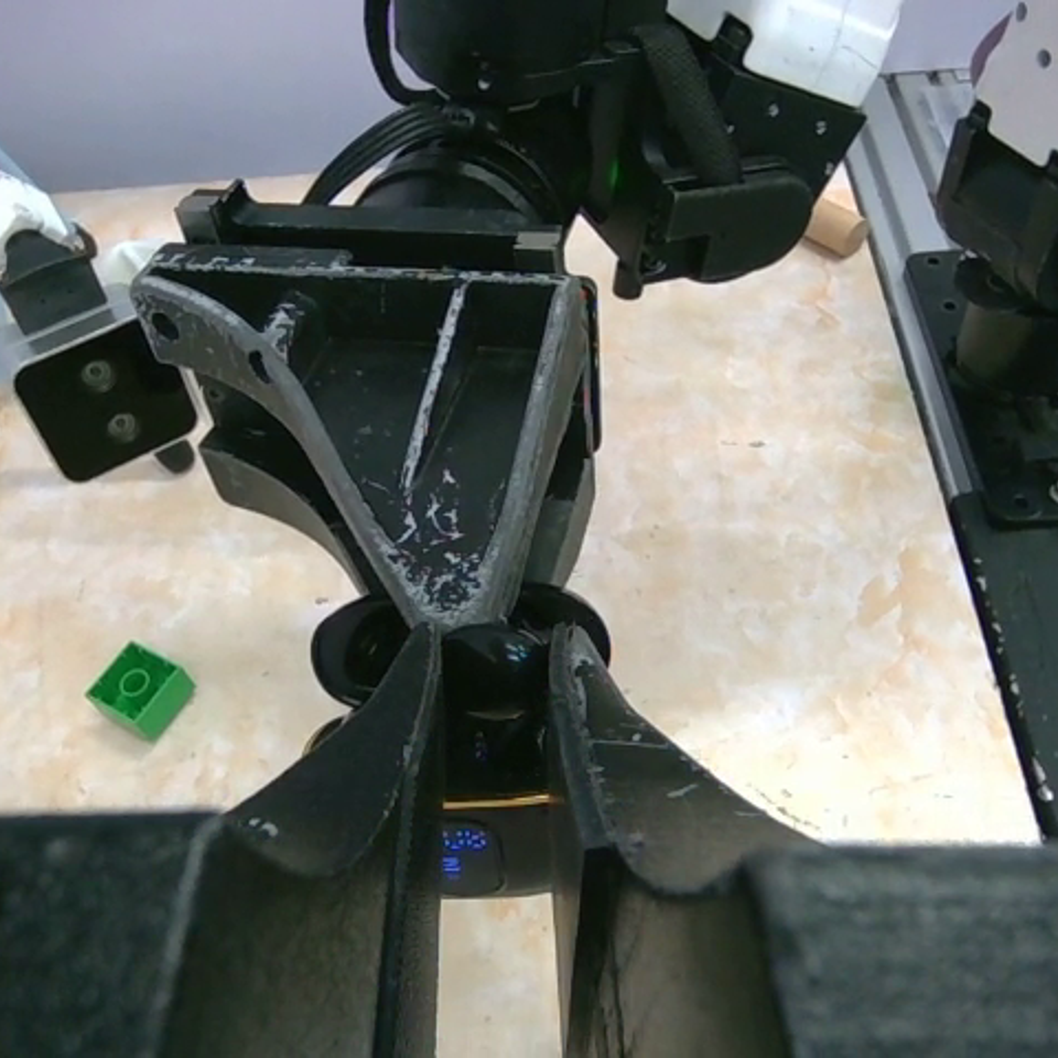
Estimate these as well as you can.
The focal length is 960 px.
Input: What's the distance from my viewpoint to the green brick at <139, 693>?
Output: About 422 mm.
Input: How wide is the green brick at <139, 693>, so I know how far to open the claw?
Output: About 38 mm.
